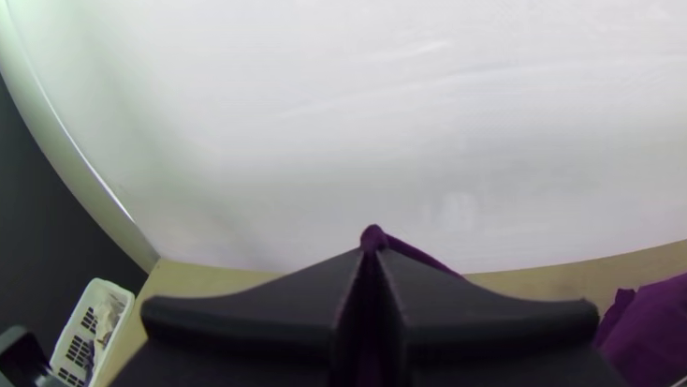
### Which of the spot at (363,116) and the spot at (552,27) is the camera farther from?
the spot at (363,116)

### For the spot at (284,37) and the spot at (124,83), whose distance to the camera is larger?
the spot at (124,83)

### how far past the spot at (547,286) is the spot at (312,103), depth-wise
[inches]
3.7 inches

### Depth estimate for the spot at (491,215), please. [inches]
19.3 inches

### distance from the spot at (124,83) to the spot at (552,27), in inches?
29.6 inches

